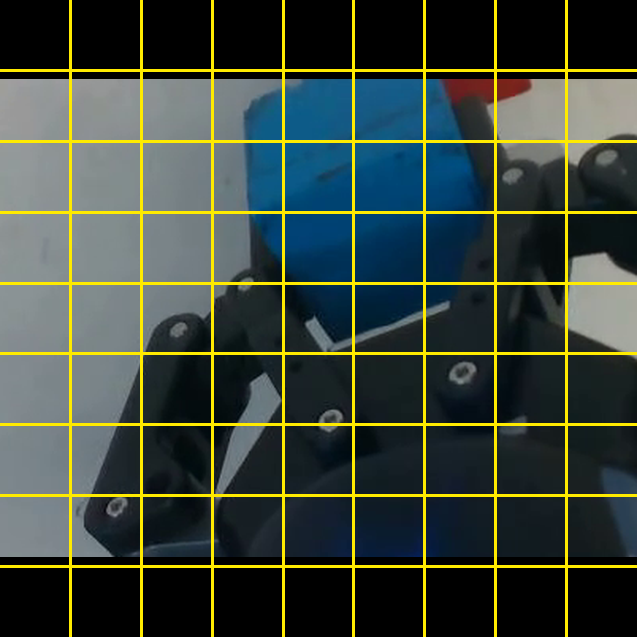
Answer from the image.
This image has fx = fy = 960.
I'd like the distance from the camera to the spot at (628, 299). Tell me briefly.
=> About 41.7 cm from the camera.
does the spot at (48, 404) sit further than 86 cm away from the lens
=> no
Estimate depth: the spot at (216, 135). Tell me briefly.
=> 35.1 cm from the camera.
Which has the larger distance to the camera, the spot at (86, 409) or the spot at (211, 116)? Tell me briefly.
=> The spot at (86, 409), by depth.
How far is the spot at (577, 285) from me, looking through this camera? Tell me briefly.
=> About 40.9 cm.
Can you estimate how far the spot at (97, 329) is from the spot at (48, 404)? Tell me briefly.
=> Estimated: 5.6 cm.
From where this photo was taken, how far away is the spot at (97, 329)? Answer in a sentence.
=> It's 41.5 cm away.
